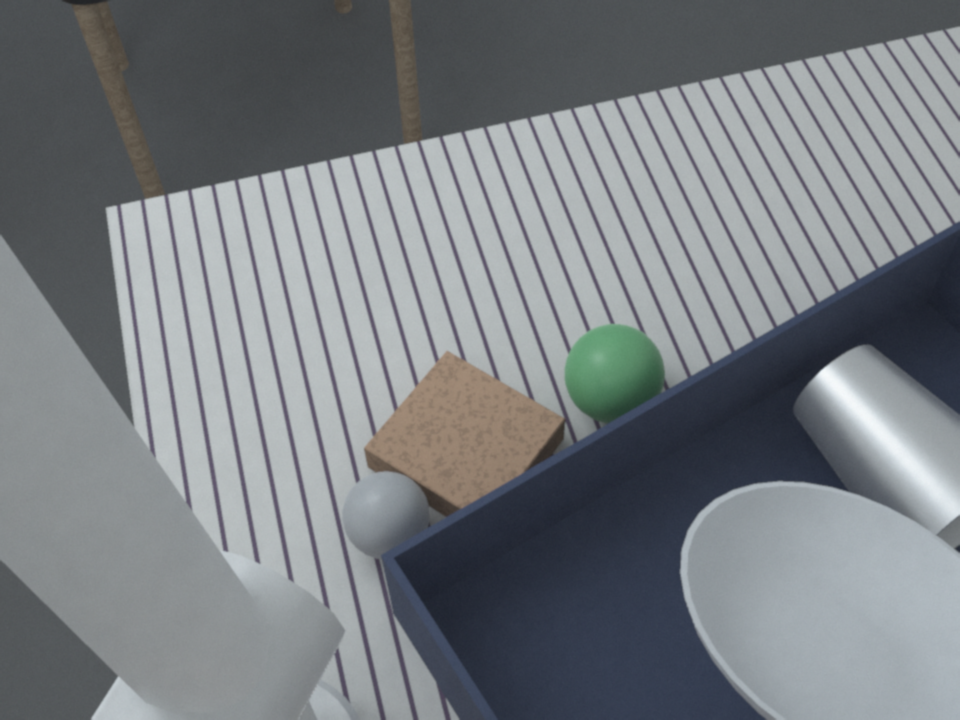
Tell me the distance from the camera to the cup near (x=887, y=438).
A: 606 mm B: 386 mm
A
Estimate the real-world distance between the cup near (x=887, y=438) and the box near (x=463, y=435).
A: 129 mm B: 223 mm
B
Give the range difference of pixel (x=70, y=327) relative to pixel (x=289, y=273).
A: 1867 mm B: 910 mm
B
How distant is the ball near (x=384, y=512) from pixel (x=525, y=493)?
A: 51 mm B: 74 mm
B
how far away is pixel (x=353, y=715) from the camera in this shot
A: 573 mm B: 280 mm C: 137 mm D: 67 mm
A
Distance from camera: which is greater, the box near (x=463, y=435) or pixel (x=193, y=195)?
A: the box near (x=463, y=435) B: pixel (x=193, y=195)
B
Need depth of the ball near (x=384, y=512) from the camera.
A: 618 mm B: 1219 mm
A
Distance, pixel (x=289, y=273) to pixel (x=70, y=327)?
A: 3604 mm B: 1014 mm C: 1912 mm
B
